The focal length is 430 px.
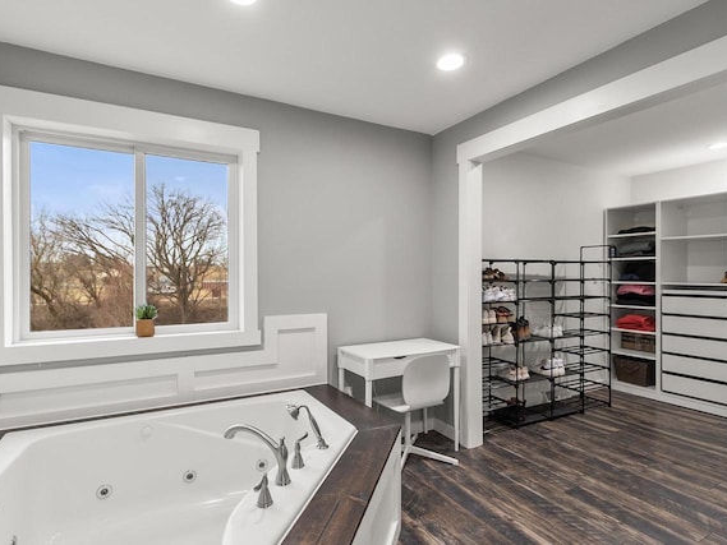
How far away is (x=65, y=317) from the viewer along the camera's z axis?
2.32 meters

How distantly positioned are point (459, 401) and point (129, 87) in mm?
2870

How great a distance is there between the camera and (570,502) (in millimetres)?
2355

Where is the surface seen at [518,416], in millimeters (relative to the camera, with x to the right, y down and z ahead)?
(1283, 1201, 3586)

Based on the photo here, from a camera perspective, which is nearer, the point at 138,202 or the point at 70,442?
the point at 70,442

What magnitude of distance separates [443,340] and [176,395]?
1.93 m

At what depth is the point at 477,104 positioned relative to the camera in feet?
9.26

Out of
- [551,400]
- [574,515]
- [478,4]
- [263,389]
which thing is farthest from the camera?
[551,400]

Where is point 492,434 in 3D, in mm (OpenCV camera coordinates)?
(994, 1253, 3324)

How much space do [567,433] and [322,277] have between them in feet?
7.46

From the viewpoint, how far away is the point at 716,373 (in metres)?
3.78

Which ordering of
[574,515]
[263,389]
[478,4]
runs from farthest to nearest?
[263,389], [574,515], [478,4]

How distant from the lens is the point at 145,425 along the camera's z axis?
210cm

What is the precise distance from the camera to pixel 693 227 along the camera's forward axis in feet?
14.6

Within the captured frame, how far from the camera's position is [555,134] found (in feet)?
8.18

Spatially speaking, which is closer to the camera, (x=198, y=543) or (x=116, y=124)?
(x=198, y=543)

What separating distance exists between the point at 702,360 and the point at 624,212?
170cm

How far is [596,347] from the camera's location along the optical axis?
4.51m

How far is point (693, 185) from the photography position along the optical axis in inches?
176

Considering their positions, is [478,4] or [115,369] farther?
[115,369]

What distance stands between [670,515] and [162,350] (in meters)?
2.84

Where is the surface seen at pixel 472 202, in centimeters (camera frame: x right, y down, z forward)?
(78, -50, 309)

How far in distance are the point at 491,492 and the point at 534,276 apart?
228cm
